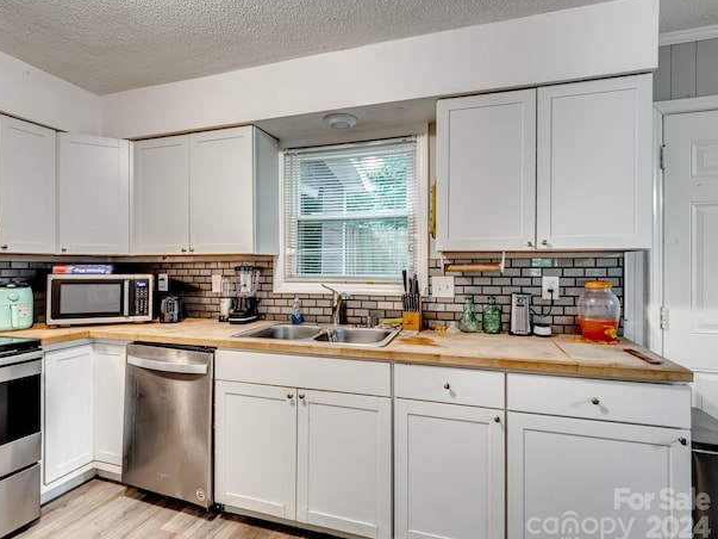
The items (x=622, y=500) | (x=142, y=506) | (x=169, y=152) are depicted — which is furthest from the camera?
(x=169, y=152)

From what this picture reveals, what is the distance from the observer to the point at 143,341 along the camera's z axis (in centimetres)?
215

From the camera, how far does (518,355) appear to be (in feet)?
5.31

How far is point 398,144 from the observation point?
249 cm

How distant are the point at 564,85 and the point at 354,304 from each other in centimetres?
162

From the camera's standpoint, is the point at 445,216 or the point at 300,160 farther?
the point at 300,160

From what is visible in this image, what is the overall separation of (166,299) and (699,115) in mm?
3195

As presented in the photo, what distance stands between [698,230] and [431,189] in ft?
4.45

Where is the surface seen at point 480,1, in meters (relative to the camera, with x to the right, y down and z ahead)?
(0.54, -1.19, 1.76)

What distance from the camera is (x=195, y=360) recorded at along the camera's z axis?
2.02 meters

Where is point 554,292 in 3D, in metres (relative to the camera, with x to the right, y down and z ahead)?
(1.07, 0.13, 2.16)

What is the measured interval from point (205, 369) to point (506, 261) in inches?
68.5

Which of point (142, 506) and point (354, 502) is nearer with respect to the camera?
point (354, 502)

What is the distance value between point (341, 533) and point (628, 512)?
121cm

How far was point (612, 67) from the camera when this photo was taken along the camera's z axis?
1764mm

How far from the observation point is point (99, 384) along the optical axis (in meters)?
2.30

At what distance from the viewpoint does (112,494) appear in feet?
7.33

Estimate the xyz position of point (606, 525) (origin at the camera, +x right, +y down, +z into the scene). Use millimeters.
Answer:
(955, 984, 1511)

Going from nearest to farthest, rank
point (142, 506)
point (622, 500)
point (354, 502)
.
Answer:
point (622, 500)
point (354, 502)
point (142, 506)

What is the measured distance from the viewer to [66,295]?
2.37 meters

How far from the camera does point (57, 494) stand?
2191 millimetres

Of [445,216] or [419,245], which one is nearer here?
[445,216]

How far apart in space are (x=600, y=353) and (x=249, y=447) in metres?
1.69
